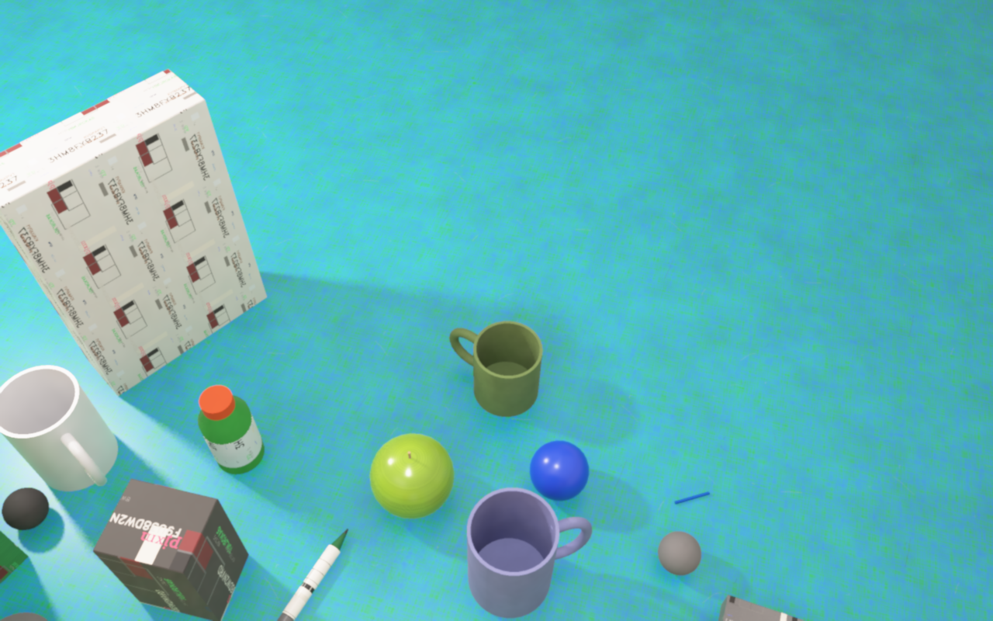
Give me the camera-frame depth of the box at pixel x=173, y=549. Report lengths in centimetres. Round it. About 70 cm.
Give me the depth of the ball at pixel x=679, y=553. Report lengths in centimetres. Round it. About 80 cm.
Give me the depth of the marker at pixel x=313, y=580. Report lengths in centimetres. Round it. About 80 cm.
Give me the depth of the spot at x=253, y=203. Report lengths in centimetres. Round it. About 110 cm.
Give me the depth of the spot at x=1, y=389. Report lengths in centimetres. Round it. About 81 cm.
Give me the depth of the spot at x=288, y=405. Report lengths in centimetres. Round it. About 93 cm.
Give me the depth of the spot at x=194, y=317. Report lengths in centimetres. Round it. About 94 cm.
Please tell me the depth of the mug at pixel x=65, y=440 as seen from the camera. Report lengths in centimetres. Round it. About 79 cm.
